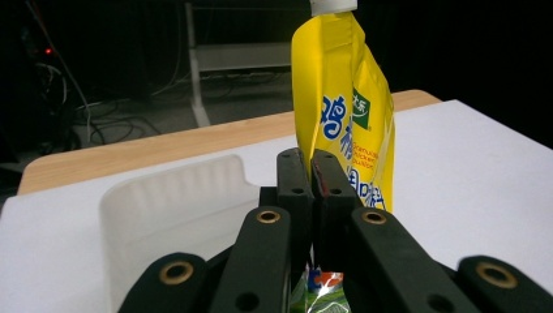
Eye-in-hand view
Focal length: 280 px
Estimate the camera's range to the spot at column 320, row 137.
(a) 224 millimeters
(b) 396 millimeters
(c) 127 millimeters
(c)
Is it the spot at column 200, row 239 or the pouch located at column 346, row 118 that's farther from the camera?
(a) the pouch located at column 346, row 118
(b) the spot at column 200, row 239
(b)
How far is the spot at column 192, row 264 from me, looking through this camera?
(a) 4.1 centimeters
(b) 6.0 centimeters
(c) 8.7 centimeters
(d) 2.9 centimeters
(b)
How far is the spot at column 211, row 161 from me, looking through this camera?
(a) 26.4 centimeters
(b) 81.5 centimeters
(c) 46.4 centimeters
(a)
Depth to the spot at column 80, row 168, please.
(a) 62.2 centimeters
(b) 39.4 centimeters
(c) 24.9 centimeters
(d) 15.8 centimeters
(b)
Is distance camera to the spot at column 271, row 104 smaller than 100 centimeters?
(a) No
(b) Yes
(a)
